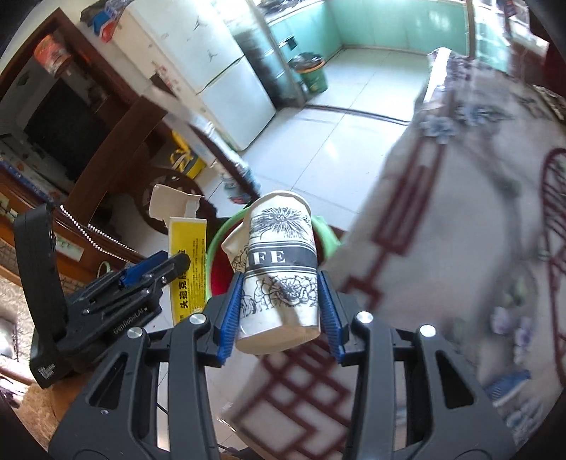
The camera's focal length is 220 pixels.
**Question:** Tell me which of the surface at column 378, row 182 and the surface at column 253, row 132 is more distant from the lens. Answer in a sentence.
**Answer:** Between the surface at column 378, row 182 and the surface at column 253, row 132, the object deeper in the scene is the surface at column 253, row 132.

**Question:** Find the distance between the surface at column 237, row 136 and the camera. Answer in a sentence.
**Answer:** The camera depth at the surface at column 237, row 136 is 154.5 cm.

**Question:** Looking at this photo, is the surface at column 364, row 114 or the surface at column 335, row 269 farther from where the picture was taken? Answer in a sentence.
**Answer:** Of the surface at column 364, row 114 and the surface at column 335, row 269, the one farther from the camera is the surface at column 364, row 114.

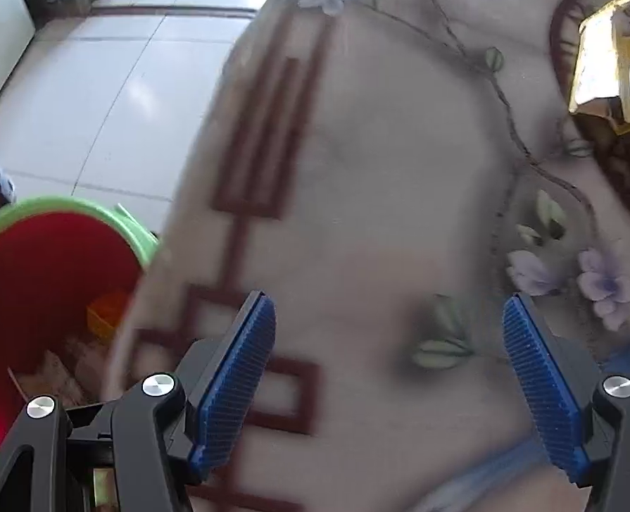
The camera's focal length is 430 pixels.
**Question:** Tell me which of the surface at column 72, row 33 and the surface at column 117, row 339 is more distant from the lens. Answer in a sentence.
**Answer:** Between the surface at column 72, row 33 and the surface at column 117, row 339, the object deeper in the scene is the surface at column 72, row 33.

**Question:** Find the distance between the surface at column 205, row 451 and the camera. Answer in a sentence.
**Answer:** The camera depth at the surface at column 205, row 451 is 7.5 cm.

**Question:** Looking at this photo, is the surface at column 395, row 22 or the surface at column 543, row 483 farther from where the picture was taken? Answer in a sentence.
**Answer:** Of the surface at column 395, row 22 and the surface at column 543, row 483, the one farther from the camera is the surface at column 395, row 22.

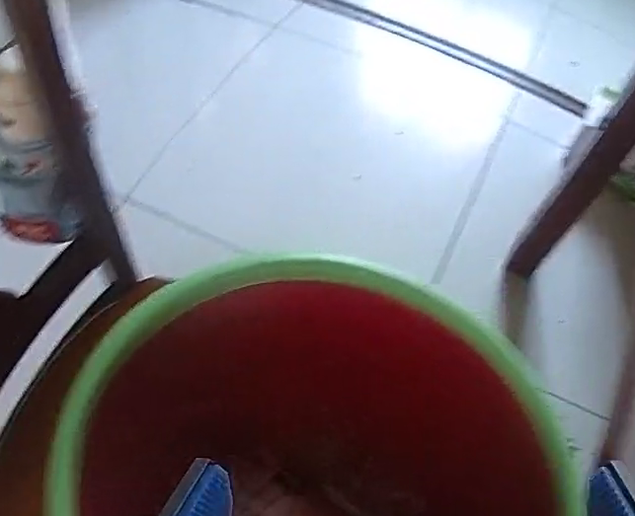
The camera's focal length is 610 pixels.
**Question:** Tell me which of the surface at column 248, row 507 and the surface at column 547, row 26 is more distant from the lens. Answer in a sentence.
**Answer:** Between the surface at column 248, row 507 and the surface at column 547, row 26, the object deeper in the scene is the surface at column 547, row 26.

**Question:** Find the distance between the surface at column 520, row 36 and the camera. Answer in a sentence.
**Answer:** The camera depth at the surface at column 520, row 36 is 150.4 cm.

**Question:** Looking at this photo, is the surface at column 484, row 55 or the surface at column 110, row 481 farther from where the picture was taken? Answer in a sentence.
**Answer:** Of the surface at column 484, row 55 and the surface at column 110, row 481, the one farther from the camera is the surface at column 484, row 55.

